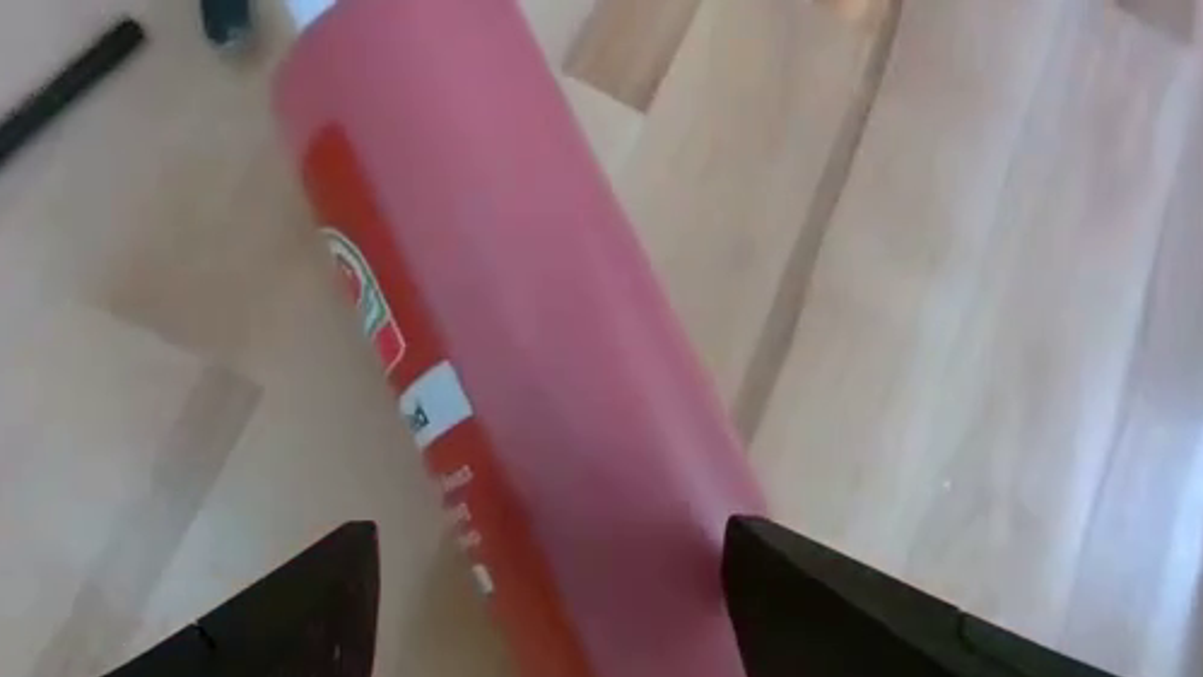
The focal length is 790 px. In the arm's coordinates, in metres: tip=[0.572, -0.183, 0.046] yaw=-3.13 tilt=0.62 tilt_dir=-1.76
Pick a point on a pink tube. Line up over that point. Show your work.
Pink tube: at (509, 410)
Where the gripper would land: (546, 574)
Error right in the picture ~ -0.007 m
Error up in the picture ~ 0.025 m
Picture right, in the arm's axes = (cos(yaw), sin(yaw)) = (cos(-3.13), sin(-3.13)) = (-1.000, -0.012)
Picture up, in the arm's axes = (-sin(yaw), cos(yaw)) = (0.012, -1.000)
Move = error right * picture right + error up * picture up = -0.007 * (-1.000, -0.012) + 0.025 * (0.012, -1.000) = (0.007, -0.025) m
Goal = tip + move = (0.572, -0.183) + (0.007, -0.025) = (0.579, -0.208) m
Length of the move = sqrt(0.007**2 + (-0.025)**2) = 0.026 m
Lined up before the move (within 0.02 m)? 0.026 >= 0.02, so no
